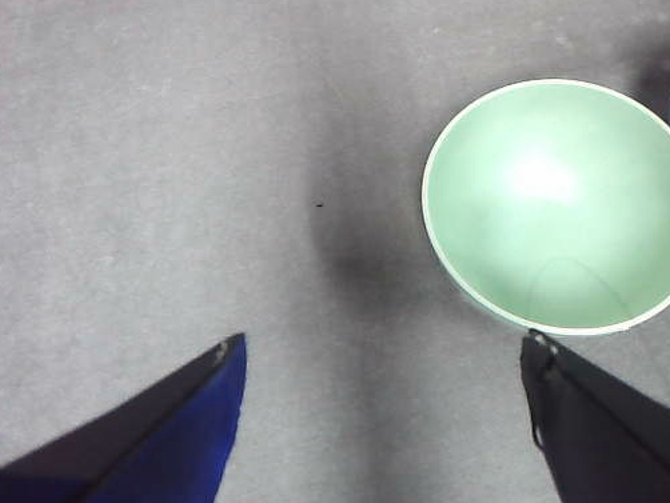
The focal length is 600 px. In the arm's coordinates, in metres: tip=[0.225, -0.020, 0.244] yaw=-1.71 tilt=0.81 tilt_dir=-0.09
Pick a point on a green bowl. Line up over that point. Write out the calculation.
Green bowl: pixel (566, 200)
Where the gripper would land: (410, 459)
Error right in the picture ≈ 0.105 m
Error up in the picture ≈ 0.155 m
Picture right, in the arm's axes = (cos(yaw), sin(yaw)) = (cos(-1.71), sin(-1.71)) = (-0.139, -0.990)
Picture up, in the arm's axes = (-sin(yaw), cos(yaw)) = (0.990, -0.139)
Move = error right · picture right + error up · picture up = 0.105 · (-0.139, -0.990) + 0.155 · (0.990, -0.139) = (0.139, -0.125) m
Target = tip + move = (0.225, -0.020) + (0.139, -0.125) = (0.364, -0.145) m
Distance to move = √(0.139² + (-0.125)²) = 0.187 m
Lined up before moving (within 0.02 m)? 0.187 ≥ 0.02, so no
